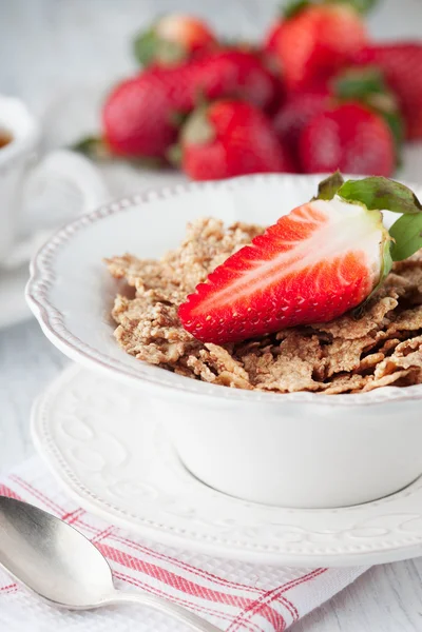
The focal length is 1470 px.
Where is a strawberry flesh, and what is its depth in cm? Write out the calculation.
Location: (291, 275)
Endpoints: (186, 328), (382, 226)
Apparent size = sqrt((382 - 186)^2 + (328 - 226)^2) = 221 px
Actual size ≈ 4.8 cm
Distance from the camera = focal length * actual size / apparent size = 1470 * 4.8 / 221 = 31.9 cm
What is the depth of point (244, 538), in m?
0.310
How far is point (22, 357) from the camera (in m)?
0.434
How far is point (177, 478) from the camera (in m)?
0.339
